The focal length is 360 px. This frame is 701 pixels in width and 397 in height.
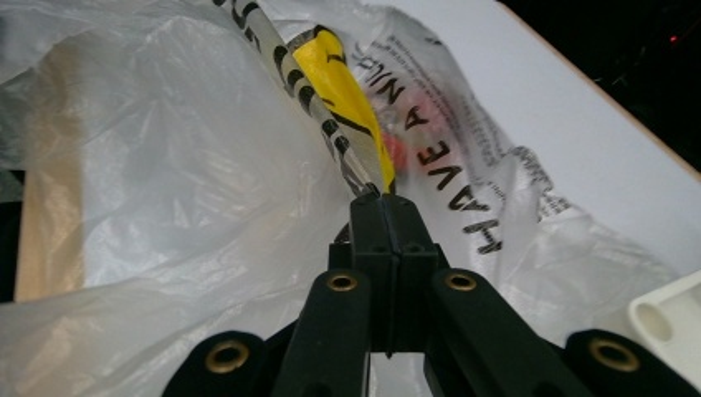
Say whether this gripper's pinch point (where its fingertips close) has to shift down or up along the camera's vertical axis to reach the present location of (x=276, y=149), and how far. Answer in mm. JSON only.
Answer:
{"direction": "up", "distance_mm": 42}

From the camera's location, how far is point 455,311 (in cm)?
6.2

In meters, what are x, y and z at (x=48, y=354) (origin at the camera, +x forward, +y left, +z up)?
(0.168, 0.141, -0.074)

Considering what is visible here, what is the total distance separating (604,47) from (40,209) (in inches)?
73.74

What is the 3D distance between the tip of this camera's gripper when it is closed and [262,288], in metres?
0.119

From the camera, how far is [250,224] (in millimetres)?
229

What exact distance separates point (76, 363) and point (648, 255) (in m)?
0.380

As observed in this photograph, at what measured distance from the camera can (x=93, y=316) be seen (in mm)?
179

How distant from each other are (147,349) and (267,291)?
0.063m

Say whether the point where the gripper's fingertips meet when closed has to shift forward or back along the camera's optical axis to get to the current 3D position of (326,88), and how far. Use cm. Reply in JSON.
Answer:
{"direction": "forward", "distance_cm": 5.7}

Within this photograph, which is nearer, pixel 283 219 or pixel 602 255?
pixel 283 219

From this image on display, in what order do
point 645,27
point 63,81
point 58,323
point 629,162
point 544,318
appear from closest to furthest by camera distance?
point 58,323
point 544,318
point 63,81
point 629,162
point 645,27

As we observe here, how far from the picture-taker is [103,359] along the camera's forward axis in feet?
0.557

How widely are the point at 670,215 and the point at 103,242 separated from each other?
0.435 metres

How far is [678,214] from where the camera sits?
0.316 m

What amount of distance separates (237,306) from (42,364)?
0.088 metres

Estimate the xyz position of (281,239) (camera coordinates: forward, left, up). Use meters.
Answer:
(0.227, 0.043, -0.026)

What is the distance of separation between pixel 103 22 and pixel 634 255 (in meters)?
0.468

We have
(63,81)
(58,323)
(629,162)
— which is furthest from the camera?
(629,162)

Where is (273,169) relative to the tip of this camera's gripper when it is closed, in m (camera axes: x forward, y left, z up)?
(0.145, 0.063, 0.027)

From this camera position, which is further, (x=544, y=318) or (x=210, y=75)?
(x=210, y=75)

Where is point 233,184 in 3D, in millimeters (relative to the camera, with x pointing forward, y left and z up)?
(244, 79, 9)

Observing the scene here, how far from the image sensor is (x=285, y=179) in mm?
254

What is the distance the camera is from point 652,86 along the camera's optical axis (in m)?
1.685

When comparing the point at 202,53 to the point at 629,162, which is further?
the point at 629,162

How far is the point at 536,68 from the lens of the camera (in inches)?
16.62

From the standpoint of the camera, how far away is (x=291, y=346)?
5.3 centimetres
